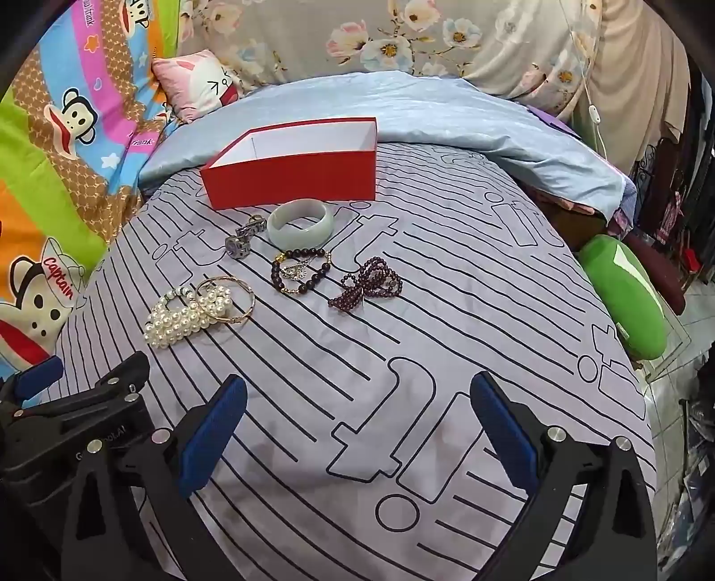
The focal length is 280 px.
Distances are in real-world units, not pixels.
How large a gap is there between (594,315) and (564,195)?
0.388 m

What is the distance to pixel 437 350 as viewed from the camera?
19.6cm

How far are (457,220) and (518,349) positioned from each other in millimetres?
164

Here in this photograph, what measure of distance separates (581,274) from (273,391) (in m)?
0.327

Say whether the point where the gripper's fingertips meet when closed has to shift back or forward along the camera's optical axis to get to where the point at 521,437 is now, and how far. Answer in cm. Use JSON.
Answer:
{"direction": "back", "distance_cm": 6.1}

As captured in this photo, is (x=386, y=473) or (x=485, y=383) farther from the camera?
(x=386, y=473)

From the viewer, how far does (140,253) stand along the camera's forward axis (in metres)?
0.291

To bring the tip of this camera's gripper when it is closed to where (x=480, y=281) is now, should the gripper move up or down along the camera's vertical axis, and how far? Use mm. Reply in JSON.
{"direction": "up", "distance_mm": 54}

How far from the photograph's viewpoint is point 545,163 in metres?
0.426

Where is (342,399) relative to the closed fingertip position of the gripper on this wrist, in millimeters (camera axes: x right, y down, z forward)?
(-12, 29, 47)

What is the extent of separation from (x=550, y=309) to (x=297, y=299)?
0.752 feet

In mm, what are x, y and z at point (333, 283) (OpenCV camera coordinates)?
(-23, -15, 244)

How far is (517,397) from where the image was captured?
16.6 cm

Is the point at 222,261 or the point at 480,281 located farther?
the point at 222,261

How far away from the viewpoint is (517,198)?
335 mm

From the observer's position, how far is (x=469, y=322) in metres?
0.209

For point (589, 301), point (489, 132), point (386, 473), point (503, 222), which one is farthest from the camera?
point (489, 132)

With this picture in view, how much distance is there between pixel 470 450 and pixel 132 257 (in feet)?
1.449

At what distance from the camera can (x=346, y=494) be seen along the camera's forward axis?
135 mm

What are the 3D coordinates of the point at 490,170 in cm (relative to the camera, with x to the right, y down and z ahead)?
(21.7, -21.5, 38.3)

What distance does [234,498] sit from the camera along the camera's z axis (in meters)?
0.129

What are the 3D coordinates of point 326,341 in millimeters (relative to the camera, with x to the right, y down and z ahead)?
(-25, 31, 206)

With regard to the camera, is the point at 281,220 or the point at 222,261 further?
the point at 281,220

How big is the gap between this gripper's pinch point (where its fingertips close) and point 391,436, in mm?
59

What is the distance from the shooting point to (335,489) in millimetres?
137

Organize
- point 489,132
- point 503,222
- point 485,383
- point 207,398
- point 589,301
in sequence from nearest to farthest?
1. point 485,383
2. point 207,398
3. point 589,301
4. point 503,222
5. point 489,132

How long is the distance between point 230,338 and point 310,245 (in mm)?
119
